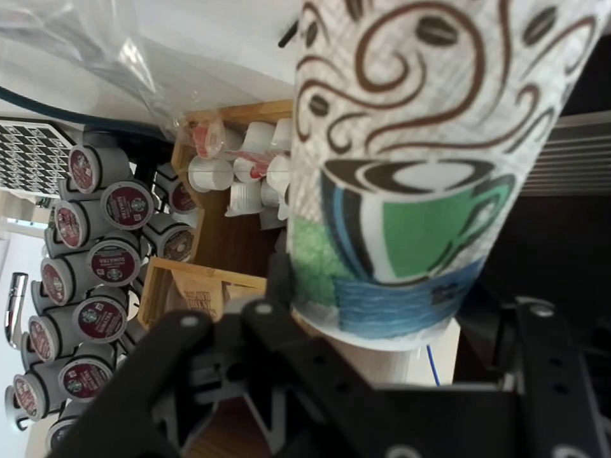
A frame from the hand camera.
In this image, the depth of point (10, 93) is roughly 0.336 m.
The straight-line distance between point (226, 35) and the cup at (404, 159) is 0.198 m.
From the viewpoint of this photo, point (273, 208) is 0.444 m away.
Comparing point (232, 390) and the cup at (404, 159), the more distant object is point (232, 390).
